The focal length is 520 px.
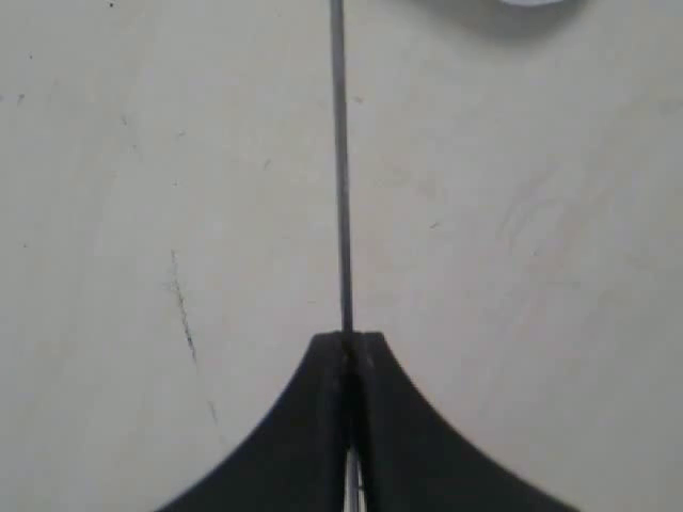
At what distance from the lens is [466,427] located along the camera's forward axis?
0.859 ft

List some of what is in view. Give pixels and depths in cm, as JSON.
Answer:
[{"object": "skewer", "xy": [342, 160], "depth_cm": 23.8}]

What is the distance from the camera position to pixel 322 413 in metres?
0.08

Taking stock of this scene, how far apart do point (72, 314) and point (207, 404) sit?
0.10 metres

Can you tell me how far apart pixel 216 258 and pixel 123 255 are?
5.5cm

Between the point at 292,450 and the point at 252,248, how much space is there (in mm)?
196

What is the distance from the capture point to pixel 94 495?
0.35m

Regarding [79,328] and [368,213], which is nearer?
[368,213]

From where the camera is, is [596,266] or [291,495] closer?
[291,495]

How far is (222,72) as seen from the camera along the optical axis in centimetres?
24.0

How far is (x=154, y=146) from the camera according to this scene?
26.1 centimetres

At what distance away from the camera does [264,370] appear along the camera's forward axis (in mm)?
284

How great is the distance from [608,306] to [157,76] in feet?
0.75

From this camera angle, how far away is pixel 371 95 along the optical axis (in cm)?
22.6

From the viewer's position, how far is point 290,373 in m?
0.28

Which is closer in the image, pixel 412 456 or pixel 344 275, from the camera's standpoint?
pixel 412 456

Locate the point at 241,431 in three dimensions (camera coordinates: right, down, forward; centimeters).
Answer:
(-5.6, 11.3, 30.1)

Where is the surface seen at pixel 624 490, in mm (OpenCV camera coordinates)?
(134, 121, 249)
